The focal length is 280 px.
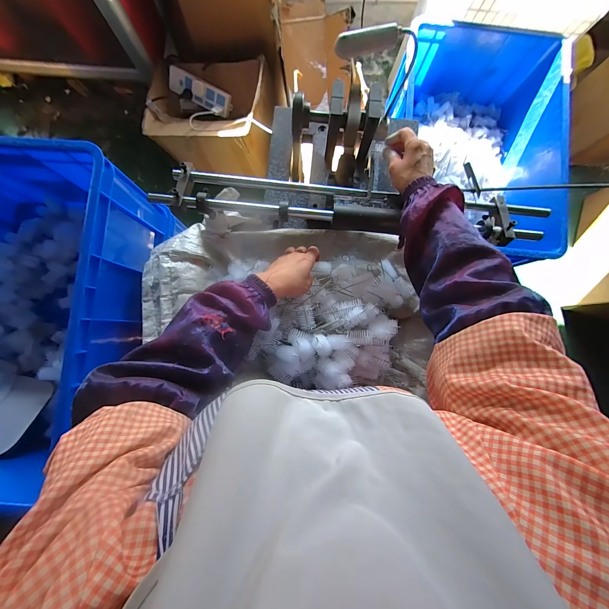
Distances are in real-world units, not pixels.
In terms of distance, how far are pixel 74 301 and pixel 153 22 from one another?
1.283 m

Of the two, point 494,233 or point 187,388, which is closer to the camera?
point 187,388

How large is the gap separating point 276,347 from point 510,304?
31.1 centimetres

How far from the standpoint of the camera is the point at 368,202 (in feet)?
1.511

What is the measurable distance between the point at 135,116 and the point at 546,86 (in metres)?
1.590

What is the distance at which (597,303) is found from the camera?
40.02 inches

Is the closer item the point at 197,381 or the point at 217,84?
the point at 197,381

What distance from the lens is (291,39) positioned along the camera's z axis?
968 millimetres

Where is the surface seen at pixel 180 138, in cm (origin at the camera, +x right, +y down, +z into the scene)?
(-46.2, -62.0, 102.7)

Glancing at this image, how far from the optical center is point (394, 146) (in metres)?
0.451

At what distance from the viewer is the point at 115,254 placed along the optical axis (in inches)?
24.03

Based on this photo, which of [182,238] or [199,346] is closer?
[199,346]

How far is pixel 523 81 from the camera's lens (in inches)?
32.03

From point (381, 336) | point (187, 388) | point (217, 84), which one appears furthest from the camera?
point (217, 84)

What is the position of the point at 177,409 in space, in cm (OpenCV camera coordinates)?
(-13.7, 11.3, 29.8)

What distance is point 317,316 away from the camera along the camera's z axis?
483 millimetres

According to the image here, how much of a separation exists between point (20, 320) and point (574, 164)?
6.729ft

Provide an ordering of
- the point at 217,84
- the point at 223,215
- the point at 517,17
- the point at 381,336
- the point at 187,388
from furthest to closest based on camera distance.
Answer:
the point at 217,84 → the point at 517,17 → the point at 223,215 → the point at 381,336 → the point at 187,388

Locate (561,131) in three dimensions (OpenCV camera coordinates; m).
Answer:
(0.632, -0.426, 0.678)

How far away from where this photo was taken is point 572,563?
14.3 cm

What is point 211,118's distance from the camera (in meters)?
1.092

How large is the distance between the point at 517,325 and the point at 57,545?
37.4cm

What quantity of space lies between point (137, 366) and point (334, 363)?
273 mm
